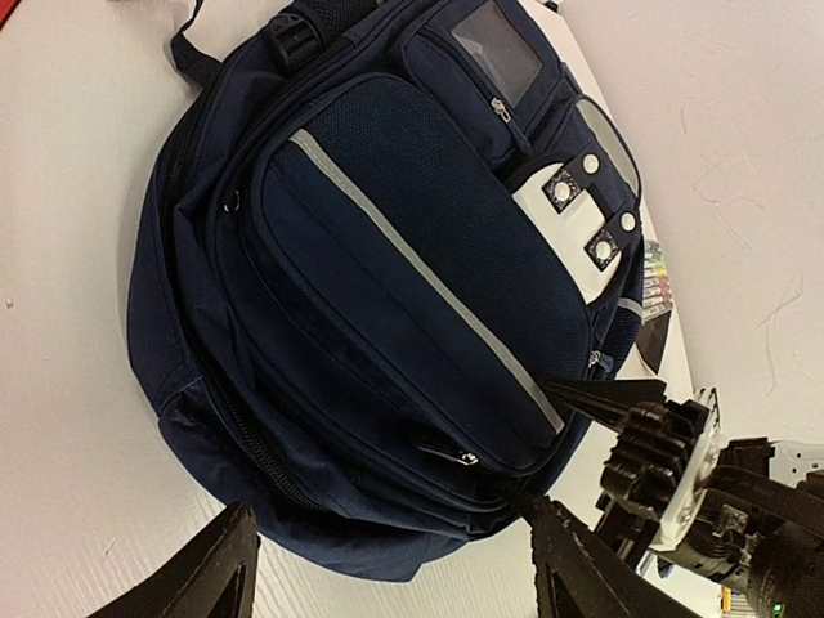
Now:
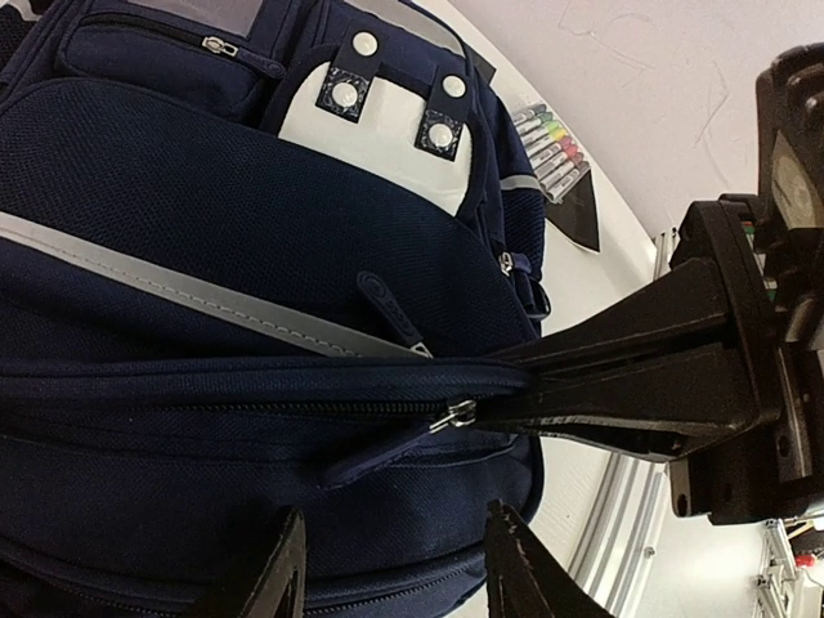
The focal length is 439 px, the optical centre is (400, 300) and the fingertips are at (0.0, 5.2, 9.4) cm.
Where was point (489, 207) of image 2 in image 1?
[605, 314]
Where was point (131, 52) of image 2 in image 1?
[449, 80]
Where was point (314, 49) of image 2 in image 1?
[557, 148]
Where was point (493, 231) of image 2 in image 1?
[599, 331]
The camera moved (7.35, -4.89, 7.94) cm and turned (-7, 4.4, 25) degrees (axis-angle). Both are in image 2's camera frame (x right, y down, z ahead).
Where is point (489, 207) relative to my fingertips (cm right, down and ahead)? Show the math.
In image 1: (605, 314)
Lens distortion: too large to triangulate
Estimated depth: about 26.9 cm
Right of the camera: about 5.6 cm
Down from the camera: about -5.9 cm
Offset = (right, down, depth) - fingertips = (5.6, -5.9, 26.9) - (0.0, 5.2, 9.4) = (5.6, -11.1, 17.5) cm
Between the fingers? no
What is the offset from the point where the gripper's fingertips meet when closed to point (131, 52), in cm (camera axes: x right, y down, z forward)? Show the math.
In image 1: (449, 80)
Lens distortion: too large to triangulate
Estimated depth: about 16.2 cm
Right of the camera: about -13.1 cm
Down from the camera: about -12.1 cm
Offset = (right, down, depth) - fingertips = (-13.1, -12.1, 16.2) - (0.0, 5.2, 9.4) = (-13.1, -17.3, 6.8) cm
Between the fingers? no
